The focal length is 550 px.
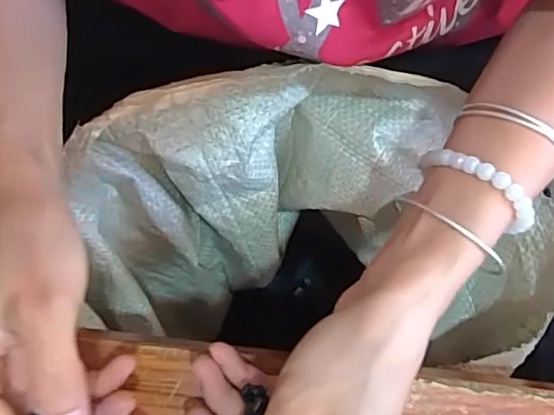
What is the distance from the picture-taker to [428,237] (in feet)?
0.781

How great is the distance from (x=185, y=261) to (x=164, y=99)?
159mm

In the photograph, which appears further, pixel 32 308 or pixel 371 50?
pixel 371 50

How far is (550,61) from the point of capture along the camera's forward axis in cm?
25.7

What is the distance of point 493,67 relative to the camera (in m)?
0.281

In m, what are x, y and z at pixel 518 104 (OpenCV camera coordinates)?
(0.114, -0.049, 0.257)

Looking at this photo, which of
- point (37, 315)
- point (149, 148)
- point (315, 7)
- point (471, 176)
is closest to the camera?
point (37, 315)

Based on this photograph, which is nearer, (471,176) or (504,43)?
(471,176)

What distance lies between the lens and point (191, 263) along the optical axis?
0.426 meters

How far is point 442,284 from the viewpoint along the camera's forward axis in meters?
0.226

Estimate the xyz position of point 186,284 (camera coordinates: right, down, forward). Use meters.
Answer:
(-0.076, 0.065, 0.466)

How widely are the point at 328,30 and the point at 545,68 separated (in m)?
0.107

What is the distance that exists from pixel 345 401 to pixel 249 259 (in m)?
0.243

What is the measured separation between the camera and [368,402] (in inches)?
8.28

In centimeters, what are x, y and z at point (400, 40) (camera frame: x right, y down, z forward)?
(6.8, -9.2, 30.1)

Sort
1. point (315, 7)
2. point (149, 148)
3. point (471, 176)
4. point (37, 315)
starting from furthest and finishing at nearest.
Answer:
1. point (149, 148)
2. point (315, 7)
3. point (471, 176)
4. point (37, 315)

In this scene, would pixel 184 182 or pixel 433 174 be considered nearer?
pixel 433 174

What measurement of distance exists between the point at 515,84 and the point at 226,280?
1.092ft

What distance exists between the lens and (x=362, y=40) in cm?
29.7

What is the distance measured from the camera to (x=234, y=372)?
0.843ft

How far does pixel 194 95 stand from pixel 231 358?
143 mm

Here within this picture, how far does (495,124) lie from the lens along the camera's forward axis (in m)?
0.261

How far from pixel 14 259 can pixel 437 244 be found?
17.2cm
